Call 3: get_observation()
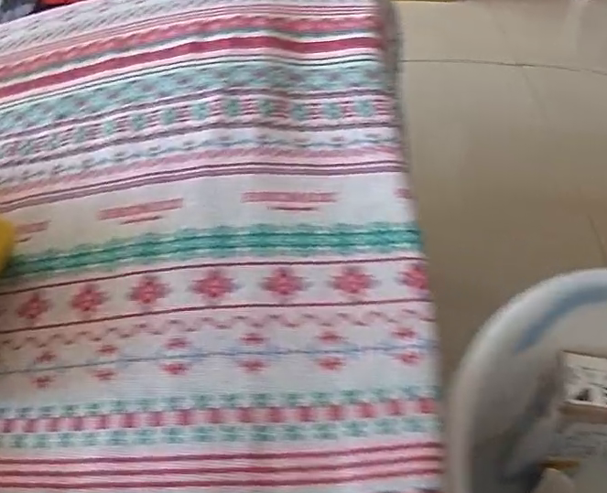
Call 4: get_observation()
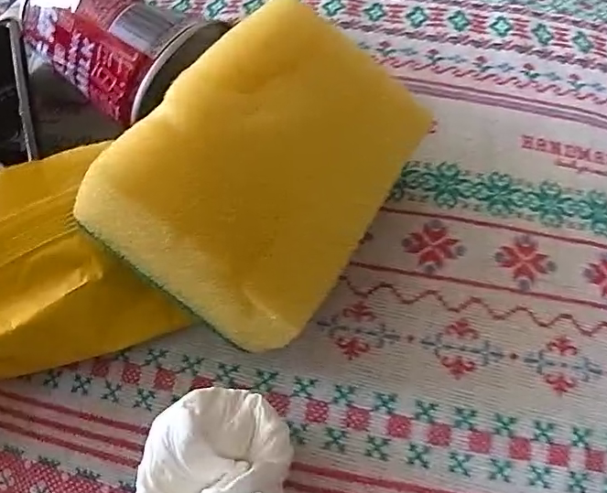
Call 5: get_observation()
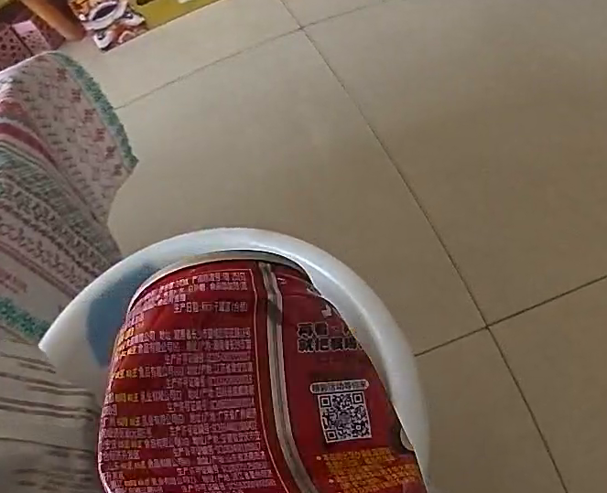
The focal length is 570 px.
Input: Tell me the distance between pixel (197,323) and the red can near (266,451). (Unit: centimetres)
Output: It's about 2.6 centimetres.
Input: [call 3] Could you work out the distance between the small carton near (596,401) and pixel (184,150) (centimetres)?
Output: That's roughly 24.8 centimetres.
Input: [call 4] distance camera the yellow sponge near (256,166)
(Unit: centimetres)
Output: 13.1 centimetres or so.
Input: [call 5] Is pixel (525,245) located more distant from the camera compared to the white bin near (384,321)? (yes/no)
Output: Yes
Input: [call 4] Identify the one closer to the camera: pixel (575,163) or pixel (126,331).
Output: Pixel (126,331) is nearer.
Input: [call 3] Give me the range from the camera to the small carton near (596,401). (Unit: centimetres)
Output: Maybe 25.8 centimetres.
